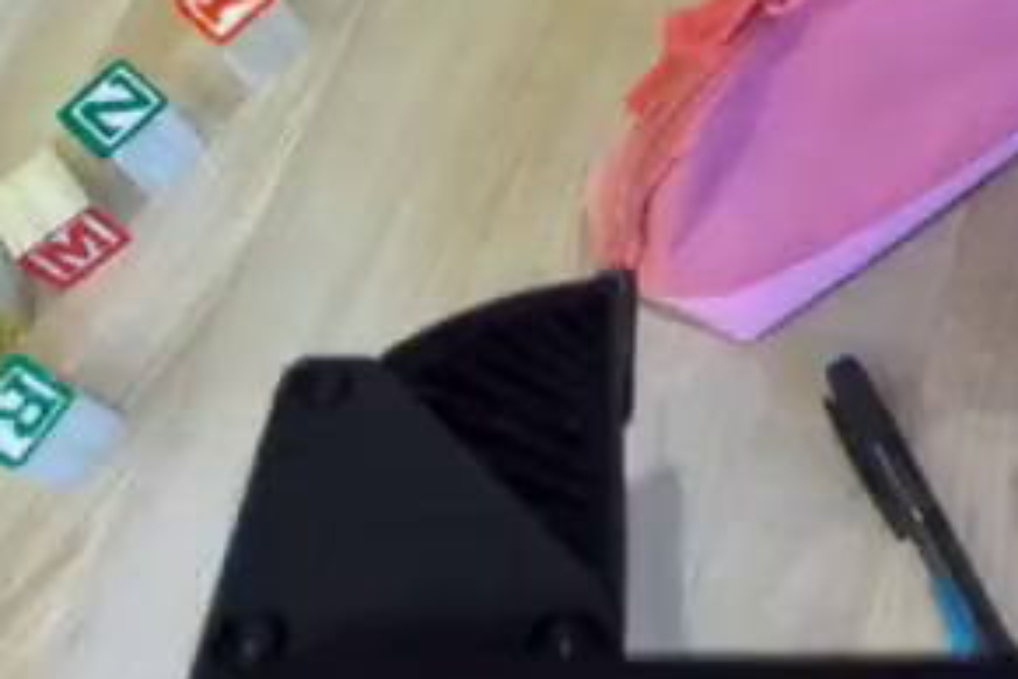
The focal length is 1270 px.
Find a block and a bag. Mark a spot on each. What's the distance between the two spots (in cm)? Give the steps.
Block: pixel (40, 428), depth ≈ 38.7 cm
Bag: pixel (879, 61), depth ≈ 35.6 cm
Difference across the image ≈ 27.2 cm
Depth difference = 38.7 − 35.6 = 3.1 cm
Straight-line distance = √(difference across the image² + depth difference²) = √(27.2² + 3.1²) = 27.4 cm
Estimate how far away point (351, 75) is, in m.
0.464
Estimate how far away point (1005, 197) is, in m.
0.413
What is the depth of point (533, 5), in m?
0.467
